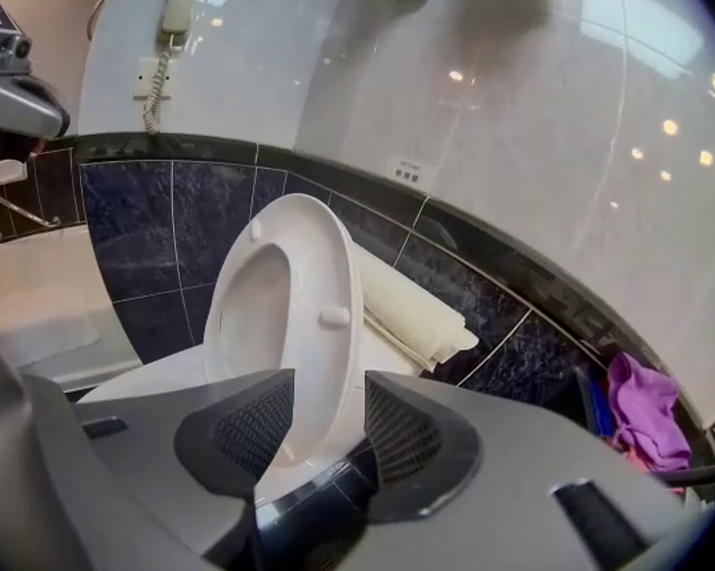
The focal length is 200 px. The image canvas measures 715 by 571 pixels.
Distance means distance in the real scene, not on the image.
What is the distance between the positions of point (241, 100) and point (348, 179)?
35.6 cm

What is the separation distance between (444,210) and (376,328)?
21.7 centimetres

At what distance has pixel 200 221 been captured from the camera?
453 millimetres

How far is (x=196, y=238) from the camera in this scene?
47.1 centimetres

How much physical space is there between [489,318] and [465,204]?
0.605ft

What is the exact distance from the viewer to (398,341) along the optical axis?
0.29 m

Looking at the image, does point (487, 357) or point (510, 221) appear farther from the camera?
point (487, 357)

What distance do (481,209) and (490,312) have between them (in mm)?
159

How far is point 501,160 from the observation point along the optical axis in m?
0.23

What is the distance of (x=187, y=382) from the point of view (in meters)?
0.35

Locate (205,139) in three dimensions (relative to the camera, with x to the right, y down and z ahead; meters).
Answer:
(-0.364, -0.359, 0.334)

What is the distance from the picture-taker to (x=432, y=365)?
0.28 m

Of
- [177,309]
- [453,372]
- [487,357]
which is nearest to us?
[487,357]

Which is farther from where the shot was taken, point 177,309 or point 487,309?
point 177,309

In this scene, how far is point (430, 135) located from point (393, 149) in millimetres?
76

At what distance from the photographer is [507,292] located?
274 mm

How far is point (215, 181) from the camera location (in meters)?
0.42

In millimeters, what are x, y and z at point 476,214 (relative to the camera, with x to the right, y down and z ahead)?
(185, -105, 281)

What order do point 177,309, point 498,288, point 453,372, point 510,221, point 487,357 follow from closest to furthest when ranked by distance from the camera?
1. point 510,221
2. point 498,288
3. point 487,357
4. point 453,372
5. point 177,309

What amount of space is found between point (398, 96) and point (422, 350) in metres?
0.45

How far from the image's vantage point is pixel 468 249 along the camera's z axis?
0.979 feet

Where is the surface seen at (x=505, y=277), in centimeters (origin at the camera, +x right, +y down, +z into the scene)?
(22.2, -0.9, 27.2)

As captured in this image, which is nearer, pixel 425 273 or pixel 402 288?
pixel 402 288
